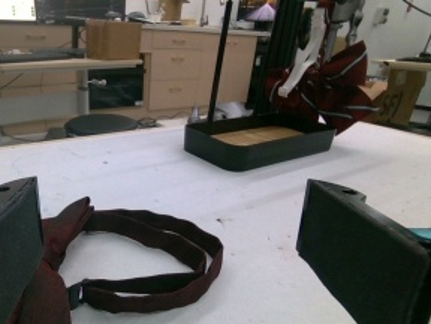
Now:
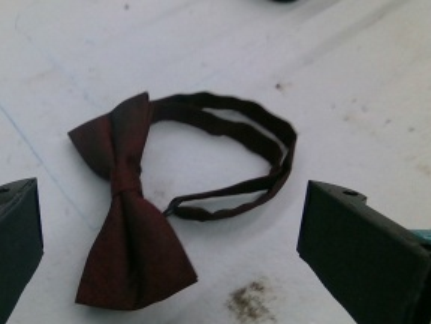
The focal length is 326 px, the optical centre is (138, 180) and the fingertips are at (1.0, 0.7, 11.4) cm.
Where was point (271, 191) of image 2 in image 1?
[191, 289]
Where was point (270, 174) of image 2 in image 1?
[190, 272]
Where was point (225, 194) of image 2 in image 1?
[142, 288]
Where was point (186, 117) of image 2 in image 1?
[125, 229]
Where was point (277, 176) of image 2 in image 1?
[198, 274]
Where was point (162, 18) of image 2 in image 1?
[131, 171]
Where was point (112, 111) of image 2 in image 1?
[59, 214]
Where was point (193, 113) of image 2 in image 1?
[131, 224]
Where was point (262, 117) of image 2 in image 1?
[194, 233]
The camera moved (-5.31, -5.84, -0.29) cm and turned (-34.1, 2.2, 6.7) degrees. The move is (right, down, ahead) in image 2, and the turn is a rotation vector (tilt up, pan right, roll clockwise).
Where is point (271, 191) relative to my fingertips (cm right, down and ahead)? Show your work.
Same point in image 1: (191, 289)
Lens distortion: small
Without the rotation = (191, 289) rotated by (34.1, -2.2, -6.7) degrees = (178, 83)
Shift in y = 83 - 191 = -108 px
Pixels from centre = 83 - 180 = -97 px
Depth = (focal length × move down - pixels from centre × move ahead) / shift = (326 × (-5.84) - (-97) × (-0.29)) / (-108) = (-1903.84 - 28.13) / (-108) = -1931.97 / (-108) = 17.9 cm
Right of the camera = (x - centre x) × depth / focal length = (271 - 138) × 17.9 / 326 = 7.3 cm
Down from the camera = (y - centre y) × depth / focal length = (191 - 180) × 17.9 / 326 = 0.6 cm
Offset = (right, down, depth) - fingertips = (7.3, 0.6, 17.9) - (1.0, 0.7, 11.4) = (6.3, -0.1, 6.5) cm
Between the fingers? no
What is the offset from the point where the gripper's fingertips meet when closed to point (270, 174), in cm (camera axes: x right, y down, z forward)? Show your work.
Same point in image 1: (190, 272)
Lens distortion: small
Without the rotation = (190, 272) rotated by (34.1, -2.2, -6.7) degrees = (176, 66)
Shift in y = 66 - 174 = -108 px
Pixels from centre = 66 - 180 = -114 px
Depth = (focal length × move down - pixels from centre × move ahead) / shift = (326 × (-5.84) - (-114) × (-0.29)) / (-108) = (-1903.84 - 33.06) / (-108) = -1936.9 / (-108) = 17.9 cm
Right of the camera = (x - centre x) × depth / focal length = (270 - 138) × 17.9 / 326 = 7.2 cm
Down from the camera = (y - centre y) × depth / focal length = (174 - 180) × 17.9 / 326 = -0.3 cm
Offset = (right, down, depth) - fingertips = (7.2, -0.3, 17.9) - (1.0, 0.7, 11.4) = (6.2, -1.0, 6.5) cm
Between the fingers? no
